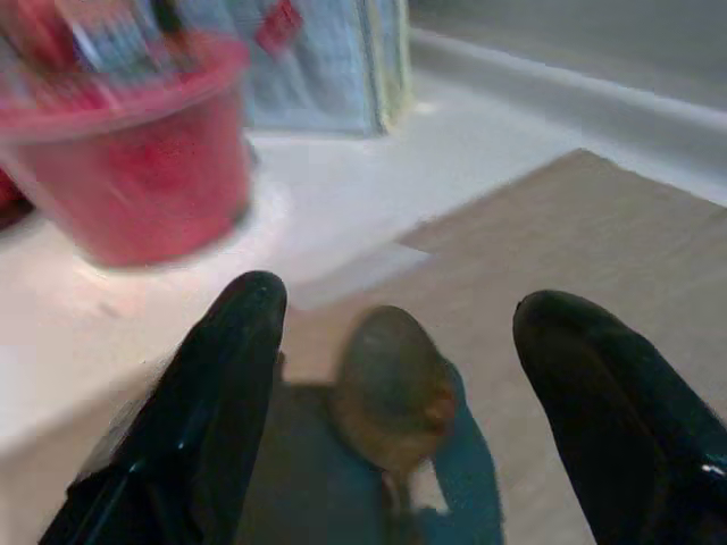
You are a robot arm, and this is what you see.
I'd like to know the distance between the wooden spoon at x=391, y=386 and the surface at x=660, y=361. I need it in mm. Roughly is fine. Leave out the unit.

105

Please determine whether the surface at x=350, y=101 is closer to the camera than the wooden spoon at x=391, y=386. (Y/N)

N.

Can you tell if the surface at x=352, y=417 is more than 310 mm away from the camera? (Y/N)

N.

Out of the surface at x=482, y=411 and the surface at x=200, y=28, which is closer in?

surface at x=482, y=411

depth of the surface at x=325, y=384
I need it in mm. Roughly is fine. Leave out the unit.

172

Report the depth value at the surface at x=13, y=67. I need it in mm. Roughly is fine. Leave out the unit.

205

